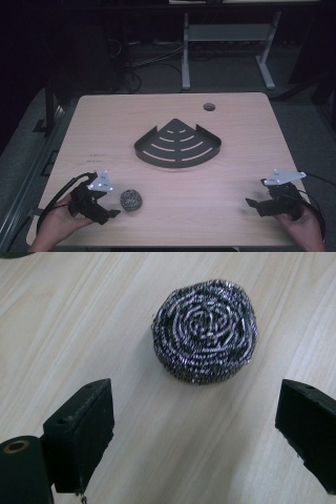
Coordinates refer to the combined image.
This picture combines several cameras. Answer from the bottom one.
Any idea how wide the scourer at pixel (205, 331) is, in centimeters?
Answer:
5.6 centimeters
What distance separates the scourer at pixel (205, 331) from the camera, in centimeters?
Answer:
Roughly 11.6 centimeters from the viewpoint.
